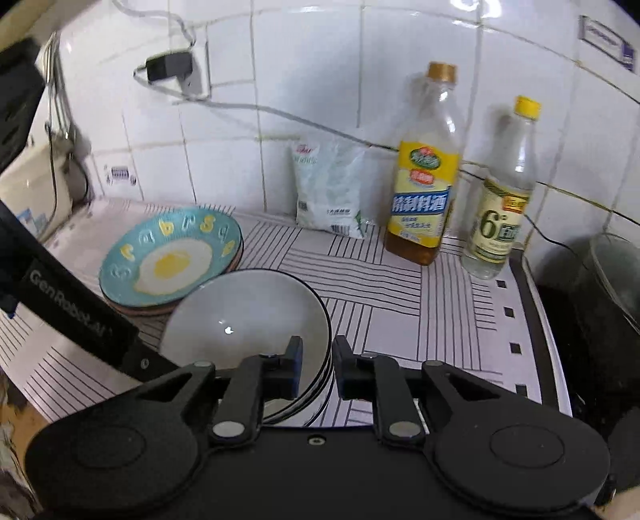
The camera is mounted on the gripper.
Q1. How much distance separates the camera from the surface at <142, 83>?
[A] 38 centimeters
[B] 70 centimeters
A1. A

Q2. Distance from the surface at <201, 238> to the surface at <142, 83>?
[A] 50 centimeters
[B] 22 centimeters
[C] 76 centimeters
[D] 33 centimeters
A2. D

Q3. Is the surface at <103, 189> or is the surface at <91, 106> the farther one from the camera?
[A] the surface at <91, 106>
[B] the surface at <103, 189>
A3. B

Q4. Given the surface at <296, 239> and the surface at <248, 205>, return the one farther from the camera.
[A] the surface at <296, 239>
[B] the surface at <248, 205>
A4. B

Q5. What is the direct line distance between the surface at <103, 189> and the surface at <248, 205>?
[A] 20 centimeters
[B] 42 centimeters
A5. B

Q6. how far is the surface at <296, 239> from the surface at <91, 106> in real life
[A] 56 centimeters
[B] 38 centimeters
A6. A

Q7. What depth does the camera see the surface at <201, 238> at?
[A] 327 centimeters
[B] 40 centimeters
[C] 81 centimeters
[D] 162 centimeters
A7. B

